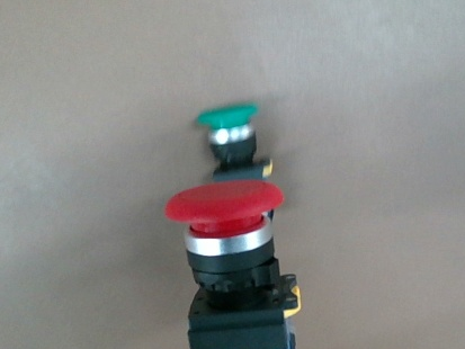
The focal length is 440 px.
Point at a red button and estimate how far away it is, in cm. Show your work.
Location: (218, 209)
Endpoints: (167, 216), (282, 202)
Size in pixels = sqrt((282 - 167)^2 + (216 - 202)^2) = 116 px
True size ≈ 4.0 cm
Distance from the camera = focal length * true size / size in pixels = 440 * 4.0 / 116 = 15.2 cm
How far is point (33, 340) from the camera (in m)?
0.341
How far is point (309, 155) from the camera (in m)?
0.300
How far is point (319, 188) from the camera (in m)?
0.307
